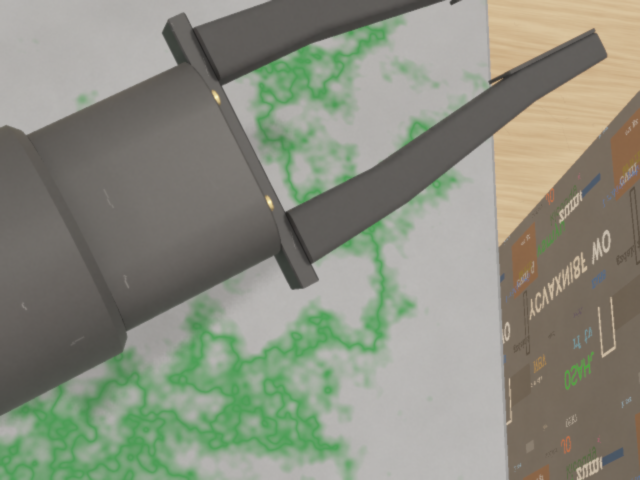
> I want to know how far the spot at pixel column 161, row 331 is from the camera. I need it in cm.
about 50.7 cm
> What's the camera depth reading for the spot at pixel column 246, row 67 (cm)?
about 35.2 cm
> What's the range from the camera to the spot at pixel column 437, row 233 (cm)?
about 55.3 cm
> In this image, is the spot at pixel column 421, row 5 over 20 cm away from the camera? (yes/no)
yes
